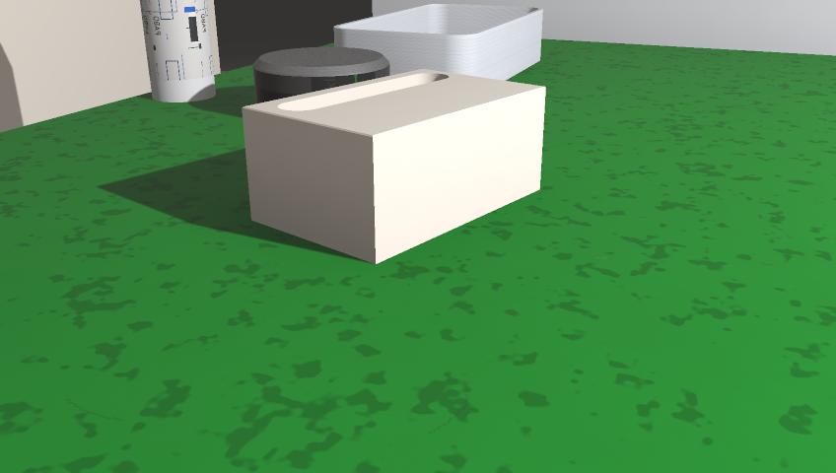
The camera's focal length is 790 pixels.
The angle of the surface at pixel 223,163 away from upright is 90°.
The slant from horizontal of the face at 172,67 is 90°.
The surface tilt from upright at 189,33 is 0°.
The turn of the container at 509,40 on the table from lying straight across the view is 67°.
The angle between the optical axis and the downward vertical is 68°.
